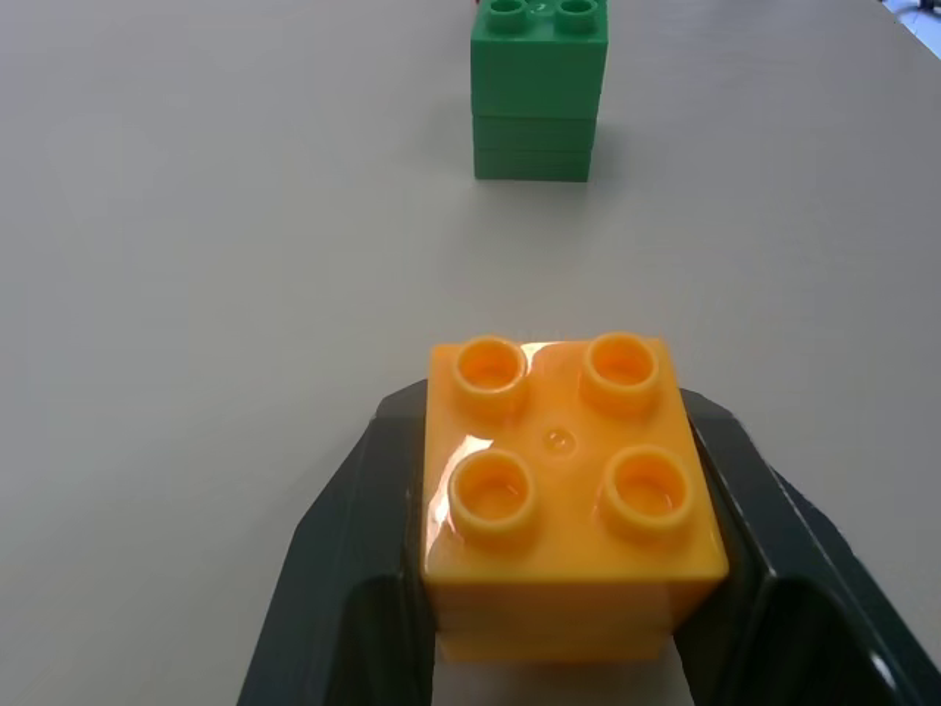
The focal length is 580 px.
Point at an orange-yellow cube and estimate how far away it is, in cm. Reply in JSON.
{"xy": [566, 491], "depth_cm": 6.5}
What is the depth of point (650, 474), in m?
0.064
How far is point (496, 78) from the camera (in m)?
0.135
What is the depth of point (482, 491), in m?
0.065
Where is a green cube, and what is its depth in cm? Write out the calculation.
Position in the image: (538, 88)
Opposite edges: (471, 59), (605, 59)
Apparent span = 605 − 471 = 134 px
Physical span ≈ 3.0 cm
Depth = focal length × physical span ÷ apparent span = 580 × 3.0 ÷ 134 = 13.0 cm
